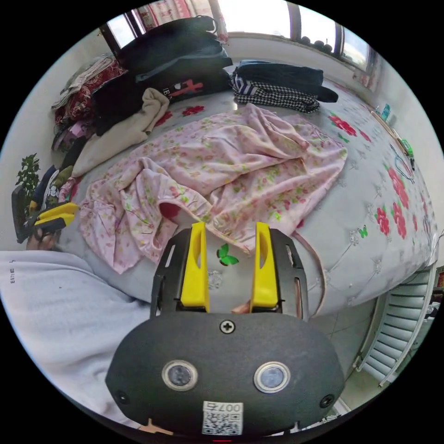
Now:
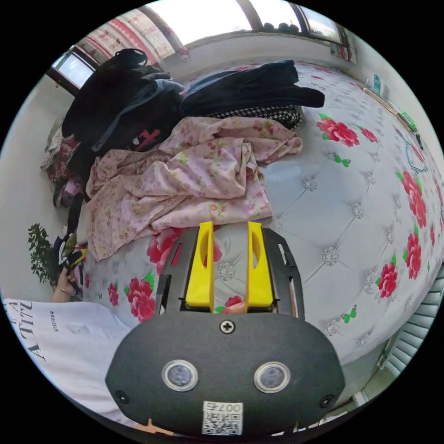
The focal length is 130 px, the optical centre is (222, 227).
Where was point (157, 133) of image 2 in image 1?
[199, 86]
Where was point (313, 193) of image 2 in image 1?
[325, 146]
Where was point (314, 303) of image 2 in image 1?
[336, 209]
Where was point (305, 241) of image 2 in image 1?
[323, 167]
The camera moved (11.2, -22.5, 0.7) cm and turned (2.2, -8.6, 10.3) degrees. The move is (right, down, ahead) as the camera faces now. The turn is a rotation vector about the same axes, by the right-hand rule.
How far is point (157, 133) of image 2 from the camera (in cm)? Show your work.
Match in image 1: (199, 86)
Lens distortion: too large to triangulate
Estimated depth ≈ 42.3 cm
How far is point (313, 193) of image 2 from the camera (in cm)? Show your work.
Match in image 1: (325, 146)
Lens distortion: too large to triangulate
Estimated depth ≈ 23.6 cm
